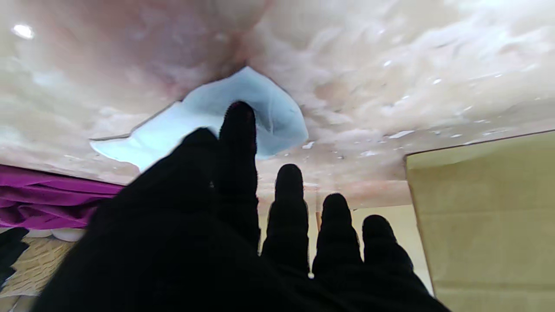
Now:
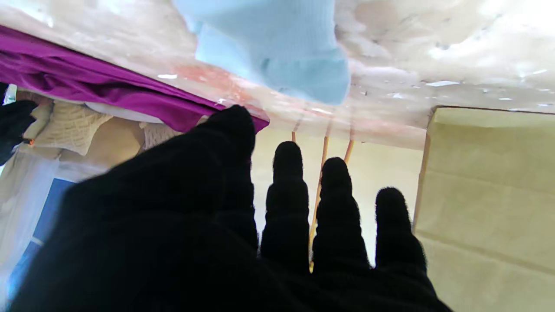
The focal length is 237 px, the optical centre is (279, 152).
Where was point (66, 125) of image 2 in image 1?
[29, 263]
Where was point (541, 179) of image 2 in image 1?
[520, 197]
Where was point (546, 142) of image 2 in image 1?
[505, 165]
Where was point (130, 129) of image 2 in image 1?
hidden
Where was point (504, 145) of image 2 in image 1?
[473, 176]
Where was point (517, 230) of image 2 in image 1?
[526, 253]
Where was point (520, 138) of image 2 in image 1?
[483, 166]
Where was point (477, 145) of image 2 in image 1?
[451, 181]
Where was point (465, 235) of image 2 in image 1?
[483, 273]
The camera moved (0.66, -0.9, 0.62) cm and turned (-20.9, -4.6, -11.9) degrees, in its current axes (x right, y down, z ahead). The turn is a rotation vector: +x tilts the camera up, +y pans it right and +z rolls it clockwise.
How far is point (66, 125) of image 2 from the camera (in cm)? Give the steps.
Match in image 1: (29, 263)
Lens distortion: too large to triangulate
Estimated depth: about 88.8 cm
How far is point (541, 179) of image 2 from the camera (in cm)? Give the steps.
Match in image 1: (520, 197)
Lens distortion: too large to triangulate
Estimated depth: about 15.8 cm
